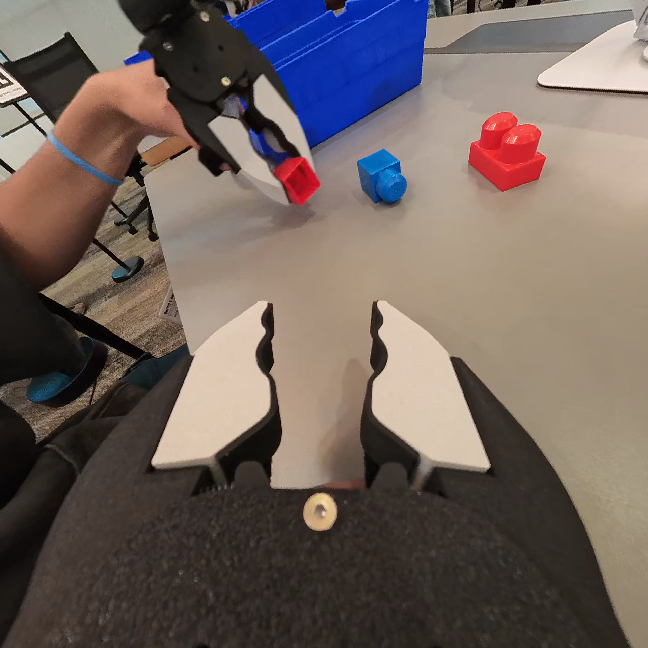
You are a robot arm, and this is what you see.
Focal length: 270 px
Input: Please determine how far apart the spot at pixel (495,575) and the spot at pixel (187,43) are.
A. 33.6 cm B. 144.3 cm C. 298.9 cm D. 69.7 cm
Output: A. 33.6 cm
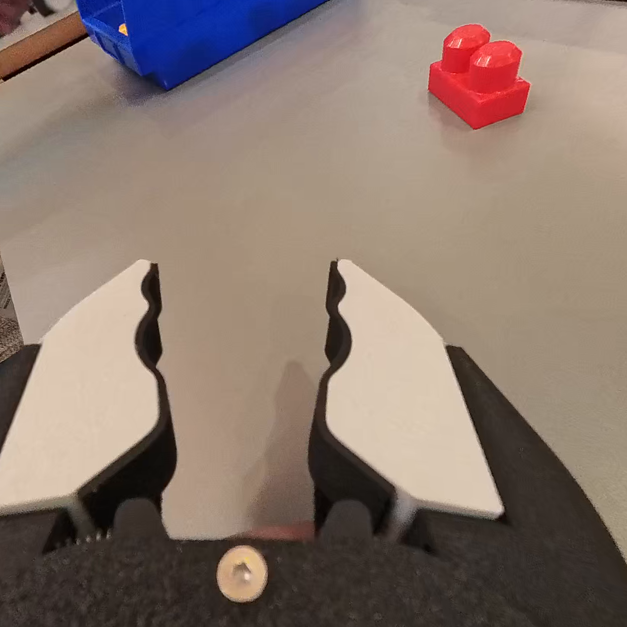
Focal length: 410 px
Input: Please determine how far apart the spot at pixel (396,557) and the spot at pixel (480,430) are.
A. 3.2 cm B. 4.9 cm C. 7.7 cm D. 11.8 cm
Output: A. 3.2 cm
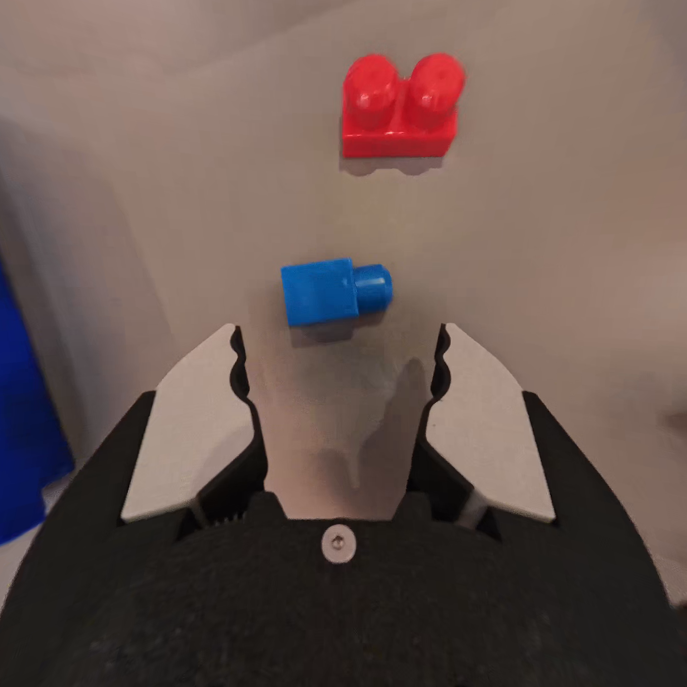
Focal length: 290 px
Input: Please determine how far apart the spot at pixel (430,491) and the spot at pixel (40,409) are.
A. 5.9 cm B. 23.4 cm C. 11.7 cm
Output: B. 23.4 cm
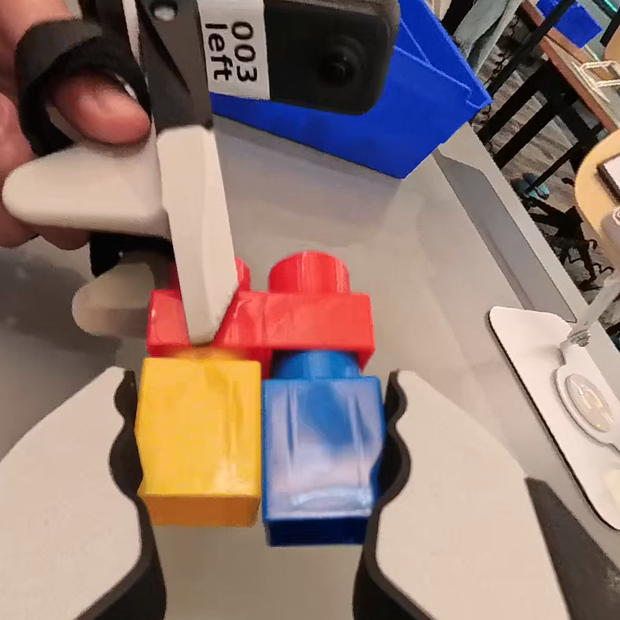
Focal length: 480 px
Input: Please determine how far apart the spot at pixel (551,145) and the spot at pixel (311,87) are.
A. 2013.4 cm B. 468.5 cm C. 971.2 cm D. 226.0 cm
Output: B. 468.5 cm
